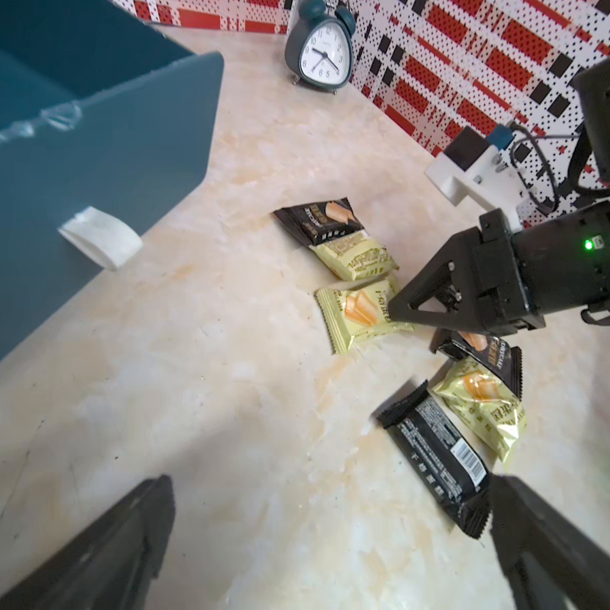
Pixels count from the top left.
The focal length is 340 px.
How far left/right must the TCP travel to sit in line with the small pale yellow packet located at (x=474, y=392)? Reply in plain English.

My estimate is 11.2 cm to the right.

Does the black packet located at (x=447, y=462) lie closer than 8 cm to the tips of the claw?

no

How far must the end effector move forward until its tips are level with the small pale yellow packet located at (x=474, y=392)? Reply in plain English.

Close to 14.3 cm.

